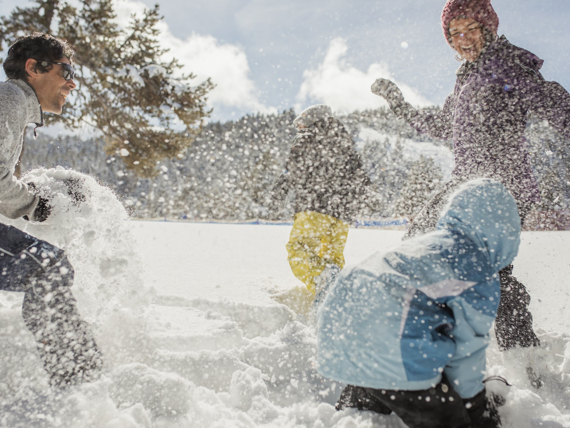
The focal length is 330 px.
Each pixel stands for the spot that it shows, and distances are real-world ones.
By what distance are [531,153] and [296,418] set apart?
1759 millimetres

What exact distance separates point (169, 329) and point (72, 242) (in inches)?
30.0

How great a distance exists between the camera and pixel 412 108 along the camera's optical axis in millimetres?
2293

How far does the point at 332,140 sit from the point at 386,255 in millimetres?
1909

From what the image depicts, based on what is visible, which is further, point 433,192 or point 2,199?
point 433,192

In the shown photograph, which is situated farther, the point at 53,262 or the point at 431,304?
the point at 53,262

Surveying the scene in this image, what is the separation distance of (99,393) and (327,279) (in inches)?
55.9

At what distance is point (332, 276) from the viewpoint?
2273 millimetres

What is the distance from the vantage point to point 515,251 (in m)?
1.10

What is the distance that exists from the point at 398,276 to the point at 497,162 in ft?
3.81

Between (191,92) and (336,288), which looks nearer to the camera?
(336,288)

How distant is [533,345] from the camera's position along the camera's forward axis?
1.59m

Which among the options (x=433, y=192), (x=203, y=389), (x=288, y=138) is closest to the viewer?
(x=203, y=389)

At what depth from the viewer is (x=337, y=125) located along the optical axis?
2.83 meters

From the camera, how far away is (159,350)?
5.68ft

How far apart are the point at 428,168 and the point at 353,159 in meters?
44.4

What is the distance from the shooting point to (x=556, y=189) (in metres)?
14.6

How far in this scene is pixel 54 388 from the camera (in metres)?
1.34

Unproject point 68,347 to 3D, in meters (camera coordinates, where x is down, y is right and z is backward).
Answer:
(0.57, -0.93, -1.44)

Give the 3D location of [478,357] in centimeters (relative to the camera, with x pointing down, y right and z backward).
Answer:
(44, 60, -102)

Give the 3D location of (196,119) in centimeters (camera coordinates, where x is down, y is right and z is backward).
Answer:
(-278, -258, -975)

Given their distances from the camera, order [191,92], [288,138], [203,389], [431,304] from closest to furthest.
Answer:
[431,304], [203,389], [191,92], [288,138]

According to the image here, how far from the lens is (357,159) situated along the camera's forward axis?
284 centimetres
